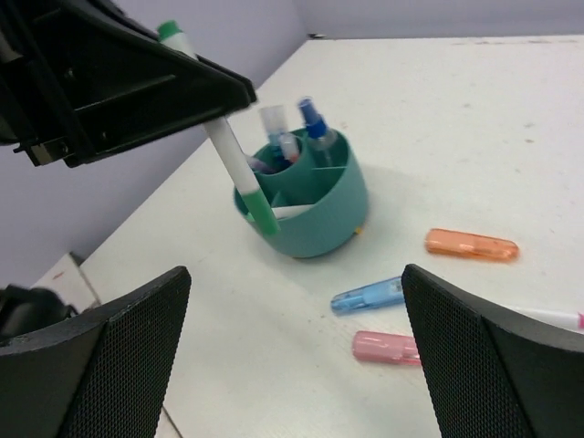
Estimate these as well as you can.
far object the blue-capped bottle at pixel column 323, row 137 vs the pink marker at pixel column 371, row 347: the blue-capped bottle
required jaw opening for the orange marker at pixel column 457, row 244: 2.3 centimetres
